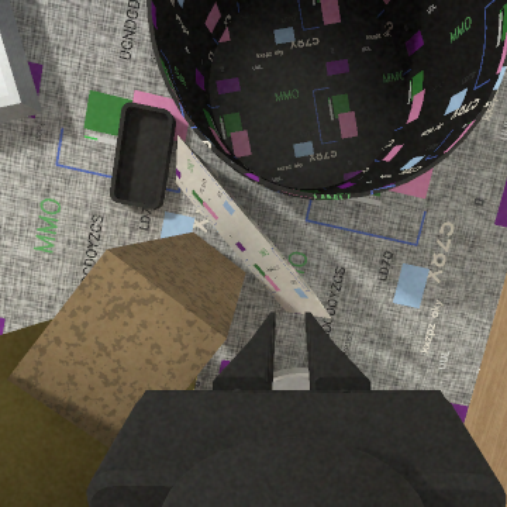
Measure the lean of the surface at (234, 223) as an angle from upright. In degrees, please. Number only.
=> 19
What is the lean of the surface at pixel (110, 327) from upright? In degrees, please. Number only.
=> 90
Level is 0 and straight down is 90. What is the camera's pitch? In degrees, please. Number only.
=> 84
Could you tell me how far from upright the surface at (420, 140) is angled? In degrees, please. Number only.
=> 7
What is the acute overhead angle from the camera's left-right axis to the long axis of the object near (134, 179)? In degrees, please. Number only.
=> 80
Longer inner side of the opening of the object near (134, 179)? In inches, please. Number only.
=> 3
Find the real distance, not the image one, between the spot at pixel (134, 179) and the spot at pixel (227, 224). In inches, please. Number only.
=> 4
